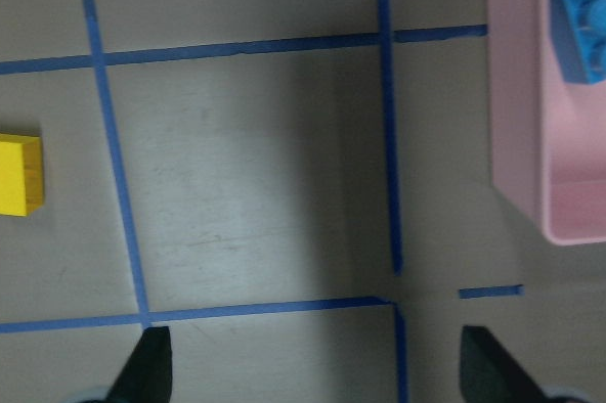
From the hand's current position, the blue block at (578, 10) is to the right.
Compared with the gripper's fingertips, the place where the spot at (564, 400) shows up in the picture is lower.
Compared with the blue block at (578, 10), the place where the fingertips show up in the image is lower.
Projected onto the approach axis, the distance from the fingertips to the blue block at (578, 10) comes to 202 millimeters.
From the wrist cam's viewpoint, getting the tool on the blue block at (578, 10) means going up.
